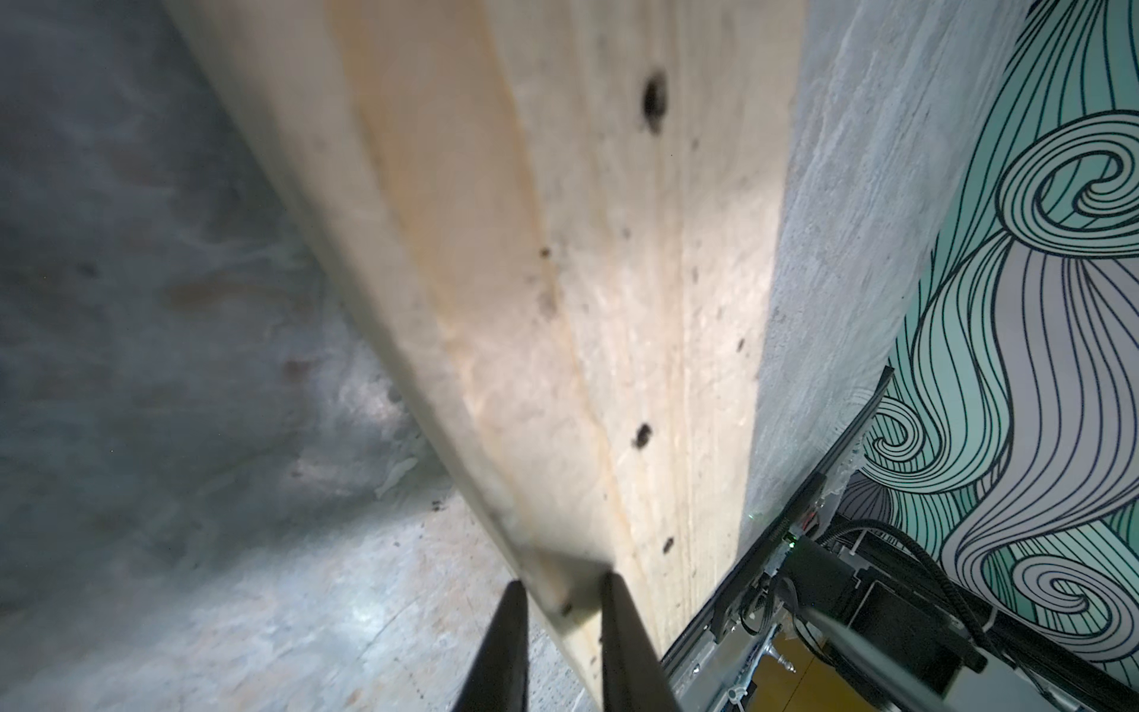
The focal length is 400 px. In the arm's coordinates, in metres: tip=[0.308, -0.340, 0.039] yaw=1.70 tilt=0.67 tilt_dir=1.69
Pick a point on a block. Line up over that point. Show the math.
Block: at (554, 247)
Where the gripper would land: (562, 589)
Offset right in the image ~ -0.005 m
Offset up in the image ~ 0.077 m
Image right, in the arm's axes = (cos(yaw), sin(yaw)) = (cos(1.70), sin(1.70)) = (-0.129, 0.992)
Image up, in the arm's axes = (-sin(yaw), cos(yaw)) = (-0.992, -0.129)
Move = offset right * image right + offset up * image up = -0.005 * (-0.129, 0.992) + 0.077 * (-0.992, -0.129) = (-0.076, -0.015) m
Target = tip + move = (0.308, -0.340) + (-0.076, -0.015) = (0.232, -0.355) m
Length of the move = sqrt((-0.076)**2 + (-0.015)**2) = 0.077 m
Already lined up (within 0.02 m)? 0.077 >= 0.02, so no
